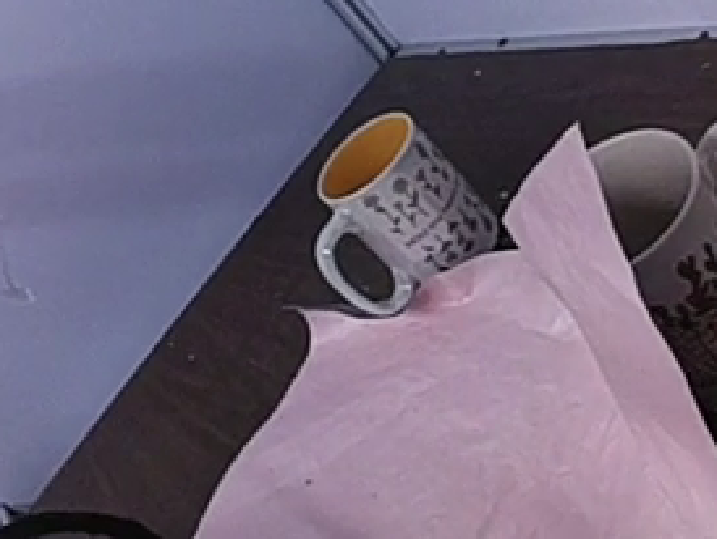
Judging by eye, pixel (519,64) is 0.832 m from the camera.
Pixel (417,537) is at a depth of 0.533 m.
The distance from the camera to pixel (480,92) comes out to 0.849 m.
Looking through the camera, pixel (451,244) is about 0.645 m away.
